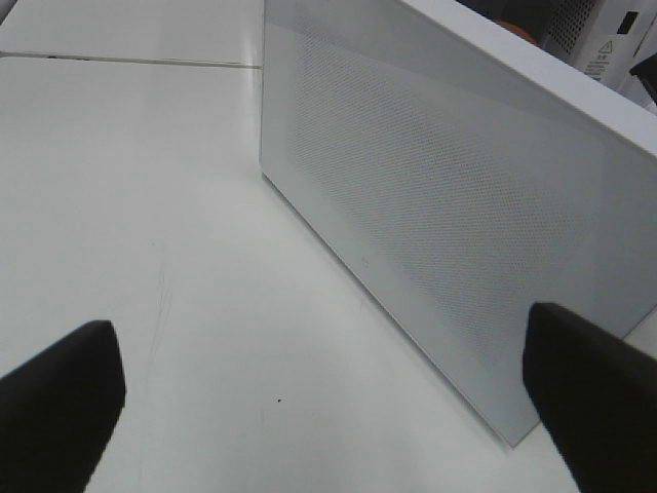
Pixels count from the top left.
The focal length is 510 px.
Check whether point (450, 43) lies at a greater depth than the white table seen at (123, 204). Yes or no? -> No.
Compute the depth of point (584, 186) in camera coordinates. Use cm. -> 21.7 centimeters.
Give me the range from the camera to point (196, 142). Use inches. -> 22.6 inches.
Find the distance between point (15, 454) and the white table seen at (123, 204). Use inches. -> 17.8 inches.
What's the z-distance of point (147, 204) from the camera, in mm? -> 506 millimeters.
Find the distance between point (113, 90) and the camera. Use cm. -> 63.6 centimeters.
